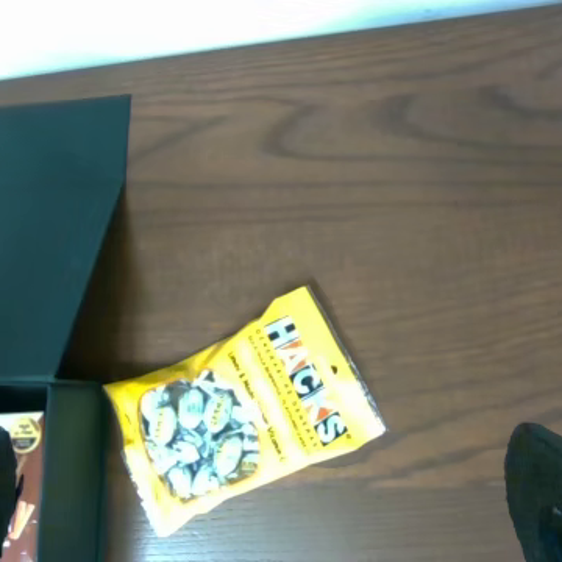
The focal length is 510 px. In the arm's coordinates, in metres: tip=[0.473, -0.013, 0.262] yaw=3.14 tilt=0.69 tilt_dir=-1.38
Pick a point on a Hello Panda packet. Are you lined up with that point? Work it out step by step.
Hello Panda packet: pixel (259, 408)
Where the gripper would land if lowered vertically: (314, 423)
Error right in the picture: about -0.035 m
Error up in the picture: about 0.010 m
Picture right, in the arm's axes = (cos(yaw), sin(yaw)) = (cos(3.14), sin(3.14)) = (-1.000, 0.002)
Picture up, in the arm's axes = (-sin(yaw), cos(yaw)) = (-0.002, -1.000)
Move = error right * picture right + error up * picture up = -0.035 * (-1.000, 0.002) + 0.010 * (-0.002, -1.000) = (0.035, -0.010) m
Goal = tip + move = (0.473, -0.013) + (0.035, -0.010) = (0.508, -0.023) m
Distance to move = sqrt(0.035^2 + (-0.010)^2) = 0.036 m
Lined up (within 0.02 m)? 0.036 >= 0.02, so no
